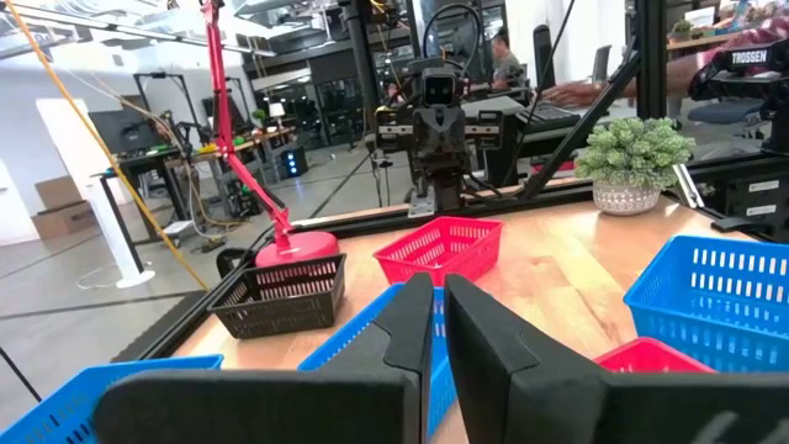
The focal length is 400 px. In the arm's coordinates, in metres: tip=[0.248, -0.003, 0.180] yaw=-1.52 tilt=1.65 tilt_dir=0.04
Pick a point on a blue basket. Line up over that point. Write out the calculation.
Blue basket: at (441, 384)
Spot straight below the gripper: below the image
Error right in the image: about -0.008 m
Error up in the image: about 0.165 m
Image right, in the arm's axes = (cos(yaw), sin(yaw)) = (cos(-1.52), sin(-1.52)) = (0.051, -0.999)
Image up, in the arm's axes = (-sin(yaw), cos(yaw)) = (0.999, 0.051)
Move = error right * image right + error up * image up = -0.008 * (0.051, -0.999) + 0.165 * (0.999, 0.051) = (0.164, 0.016) m
Target = tip + move = (0.248, -0.003) + (0.164, 0.016) = (0.412, 0.013) m
Length of the move = sqrt(0.164^2 + 0.016^2) = 0.165 m
Lined up already (within 0.02 m)? 0.165 >= 0.02, so no
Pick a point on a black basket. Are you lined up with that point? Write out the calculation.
Black basket: at (266, 307)
Spot straight below the gripper: below the image
Error right in the image: about -0.194 m
Error up in the image: about 0.319 m
Image right, in the arm's axes = (cos(yaw), sin(yaw)) = (cos(-1.52), sin(-1.52)) = (0.051, -0.999)
Image up, in the arm's axes = (-sin(yaw), cos(yaw)) = (0.999, 0.051)
Move = error right * image right + error up * image up = -0.194 * (0.051, -0.999) + 0.319 * (0.999, 0.051) = (0.309, 0.210) m
Target = tip + move = (0.248, -0.003) + (0.309, 0.210) = (0.557, 0.207) m
Length of the move = sqrt(0.309^2 + 0.210^2) = 0.374 m
Lined up (within 0.02 m)? 0.374 >= 0.02, so no
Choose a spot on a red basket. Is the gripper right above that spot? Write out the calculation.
Red basket: at (645, 355)
Spot straight below the gripper: below the image
Error right in the image: about 0.131 m
Error up in the image: about 0.134 m
Image right, in the arm's axes = (cos(yaw), sin(yaw)) = (cos(-1.52), sin(-1.52)) = (0.051, -0.999)
Image up, in the arm's axes = (-sin(yaw), cos(yaw)) = (0.999, 0.051)
Move = error right * image right + error up * image up = 0.131 * (0.051, -0.999) + 0.134 * (0.999, 0.051) = (0.141, -0.124) m
Target = tip + move = (0.248, -0.003) + (0.141, -0.124) = (0.389, -0.127) m
Length of the move = sqrt(0.141^2 + (-0.124)^2) = 0.188 m
Lined up (within 0.02 m)? 0.188 >= 0.02, so no
